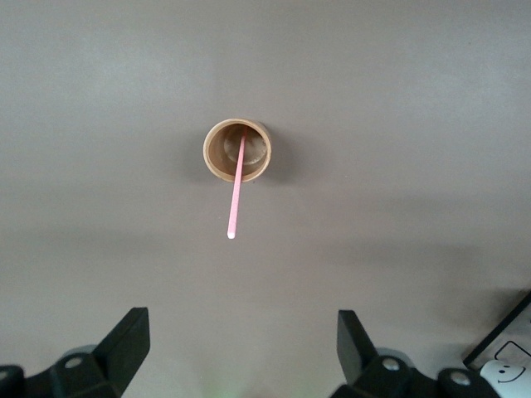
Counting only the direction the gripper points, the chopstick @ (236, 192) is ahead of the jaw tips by 232 mm.
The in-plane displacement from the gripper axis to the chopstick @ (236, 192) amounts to 24 mm to the left and 42 mm up.
